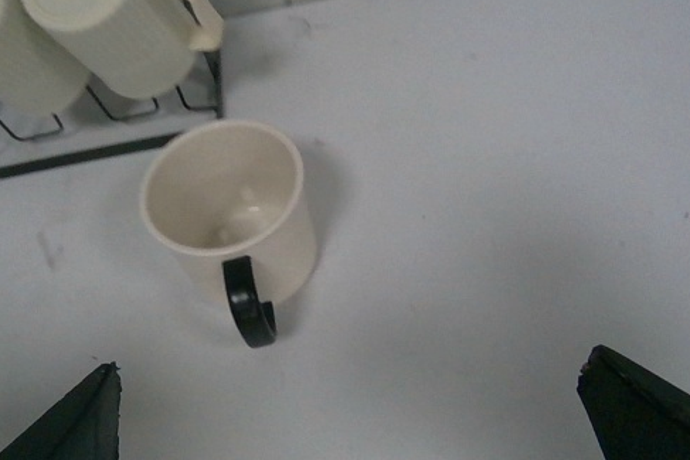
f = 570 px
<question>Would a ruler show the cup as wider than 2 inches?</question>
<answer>Yep</answer>
